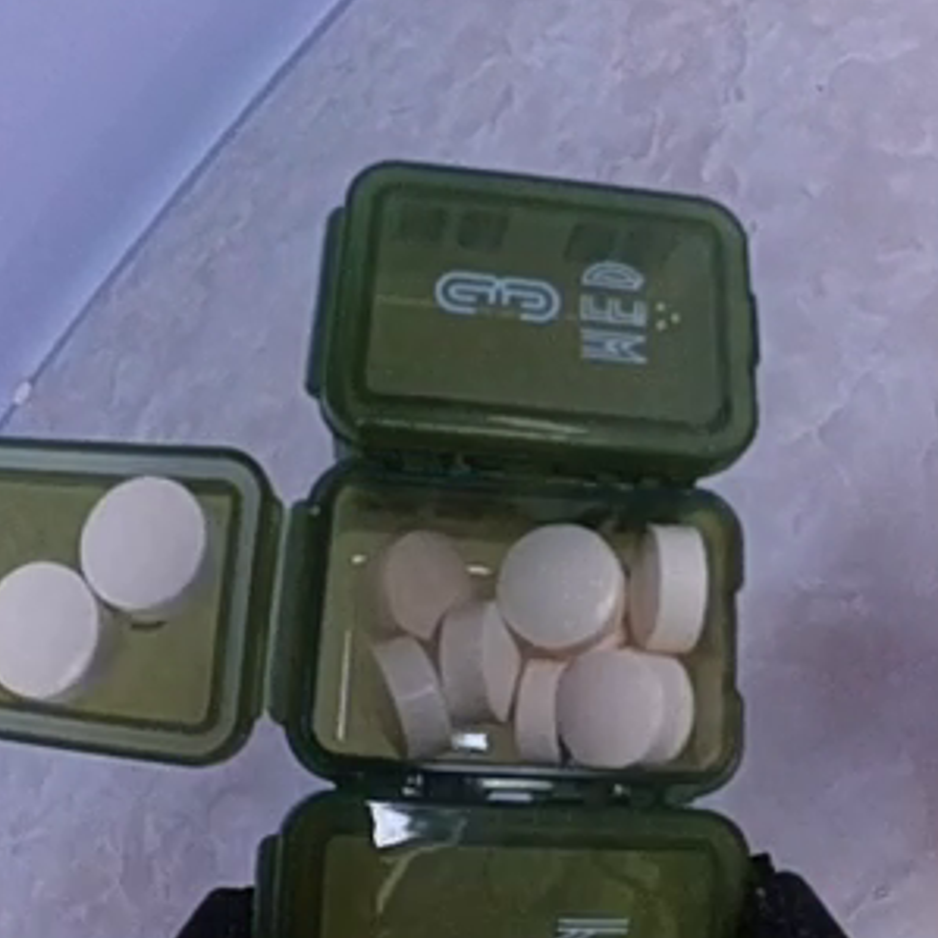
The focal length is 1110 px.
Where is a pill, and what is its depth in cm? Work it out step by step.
Pixel: (145, 541)
Opposite edges: (114, 607), (176, 483)
Size in pixels = √((176 - 114)² + (607 - 483)²) = 139 px
Actual size ≈ 1.2 cm
Distance from the camera = focal length × actual size / size in pixels = 1110 × 1.2 / 139 = 9.6 cm
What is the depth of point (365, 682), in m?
0.09
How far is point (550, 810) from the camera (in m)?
0.09
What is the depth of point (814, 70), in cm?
33.8
